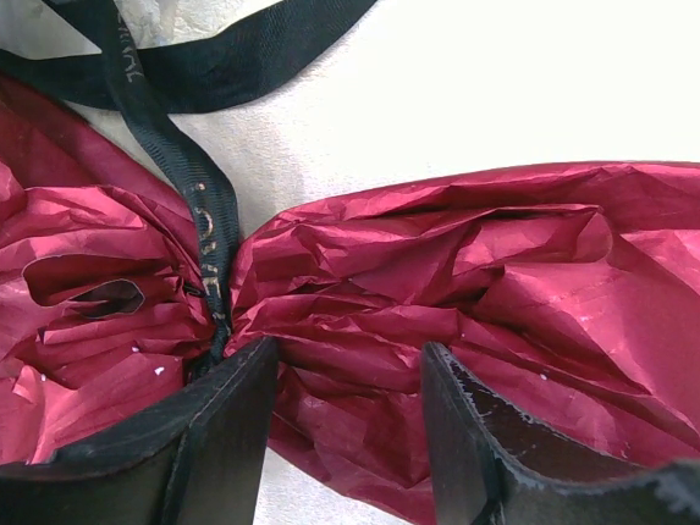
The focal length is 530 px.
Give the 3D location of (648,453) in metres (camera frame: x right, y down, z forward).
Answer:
(0.067, 0.043, 0.114)

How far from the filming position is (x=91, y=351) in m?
0.144

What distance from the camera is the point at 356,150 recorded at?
0.573ft

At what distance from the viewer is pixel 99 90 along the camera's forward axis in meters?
0.193

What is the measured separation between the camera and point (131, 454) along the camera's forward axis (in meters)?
0.072

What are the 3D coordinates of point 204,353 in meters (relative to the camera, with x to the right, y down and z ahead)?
(-0.042, 0.026, 0.153)

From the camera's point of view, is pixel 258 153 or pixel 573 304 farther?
pixel 258 153

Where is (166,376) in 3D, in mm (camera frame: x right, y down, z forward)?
(-50, 31, 146)

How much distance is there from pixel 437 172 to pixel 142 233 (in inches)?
3.58

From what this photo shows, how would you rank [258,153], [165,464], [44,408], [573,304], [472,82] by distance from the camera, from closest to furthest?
1. [165,464]
2. [573,304]
3. [44,408]
4. [472,82]
5. [258,153]

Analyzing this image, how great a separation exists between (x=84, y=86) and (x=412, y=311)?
14.7 cm

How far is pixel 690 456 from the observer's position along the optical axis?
112mm

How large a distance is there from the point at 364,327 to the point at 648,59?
0.112m

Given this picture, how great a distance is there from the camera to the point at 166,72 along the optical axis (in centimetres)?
19.2

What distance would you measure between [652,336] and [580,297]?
0.72 inches

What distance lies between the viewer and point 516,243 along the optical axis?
0.132 meters

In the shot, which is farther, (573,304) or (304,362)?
(304,362)

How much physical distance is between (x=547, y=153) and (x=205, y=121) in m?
0.118

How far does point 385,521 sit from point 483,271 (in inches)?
3.81

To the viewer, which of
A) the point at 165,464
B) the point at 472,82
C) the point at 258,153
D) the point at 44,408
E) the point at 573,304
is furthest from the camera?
the point at 258,153

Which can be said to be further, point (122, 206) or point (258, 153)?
point (258, 153)

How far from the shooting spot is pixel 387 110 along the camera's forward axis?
17.1 centimetres

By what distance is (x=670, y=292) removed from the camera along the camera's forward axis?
121mm
